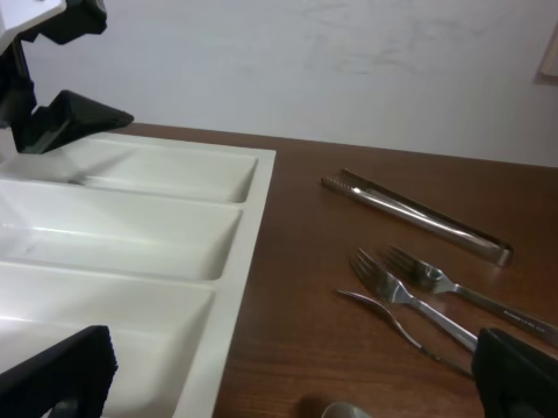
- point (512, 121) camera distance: 57 centimeters
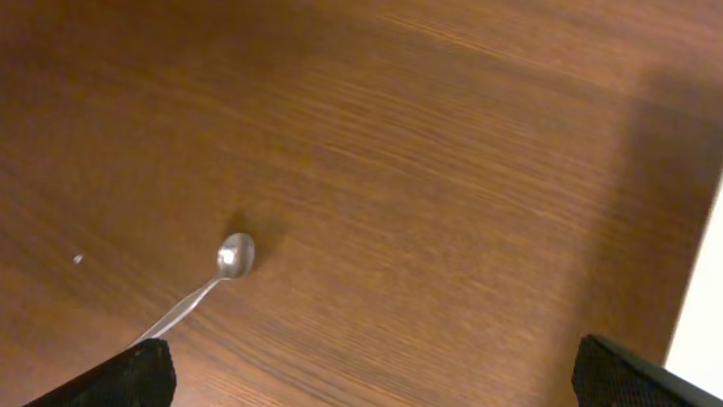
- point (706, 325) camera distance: 21 centimeters
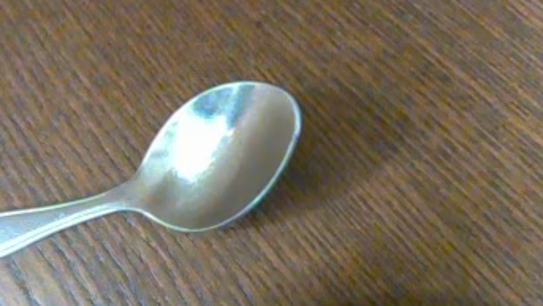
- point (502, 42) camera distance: 11 centimeters
